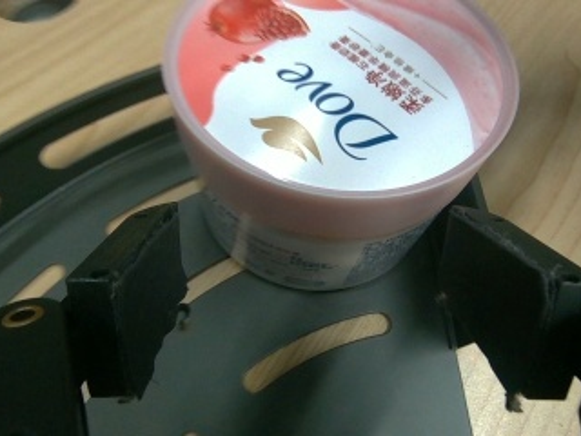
Query: Point (173, 133) nearer to the lens than the jar at (334, 137)? Write 1 for yes and 0 for no.
Result: 0
Query: Tell me which of point (187, 258) and point (478, 195) is more distant from the lens.
Result: Point (187, 258).
Query: distance from camera to point (560, 286)? Report lengths in inches.
Result: 2.6in.
Query: I'd like the distance from the camera to point (509, 104). Report lengths in inches.
Result: 4.1in.
Query: What's the distance to point (333, 229) from the camera position? Report lengths in inches.
Result: 3.9in.
